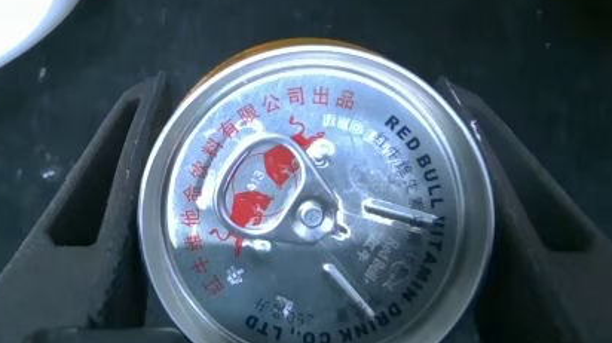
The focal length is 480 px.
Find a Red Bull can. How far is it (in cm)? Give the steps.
Pixel: (317, 211)
Edges: (138, 209), (492, 209)
Apparent span = 492 − 138 = 354 px
Actual span ≈ 6.6 cm
Distance = focal length × actual span / apparent span = 480 × 6.6 / 354 = 8.9 cm
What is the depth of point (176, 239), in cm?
9.1
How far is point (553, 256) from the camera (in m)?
0.08
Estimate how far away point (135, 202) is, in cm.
9.5
